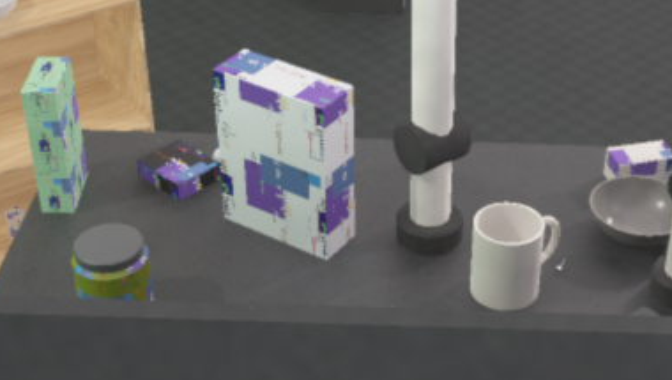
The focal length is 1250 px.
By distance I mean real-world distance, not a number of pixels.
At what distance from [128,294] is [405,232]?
1.144ft

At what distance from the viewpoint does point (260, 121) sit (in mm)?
1504

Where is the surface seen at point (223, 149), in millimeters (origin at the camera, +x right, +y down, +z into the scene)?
(-139, -51, 1570)

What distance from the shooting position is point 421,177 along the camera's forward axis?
4.975ft

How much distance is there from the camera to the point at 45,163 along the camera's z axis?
5.276 feet

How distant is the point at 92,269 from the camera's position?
1.409m

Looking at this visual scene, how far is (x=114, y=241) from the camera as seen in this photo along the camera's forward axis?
1.436m

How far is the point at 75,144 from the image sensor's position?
1.652m

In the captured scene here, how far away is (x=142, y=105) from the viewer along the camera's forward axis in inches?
113.03

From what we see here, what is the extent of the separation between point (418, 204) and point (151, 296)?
0.339 m

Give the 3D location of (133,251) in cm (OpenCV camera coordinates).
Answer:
(-22.5, 6.9, 141.9)

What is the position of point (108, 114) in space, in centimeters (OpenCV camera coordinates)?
(-51.7, -17.4, 290.2)

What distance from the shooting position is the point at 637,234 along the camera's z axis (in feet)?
4.982

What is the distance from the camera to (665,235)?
152.1 cm
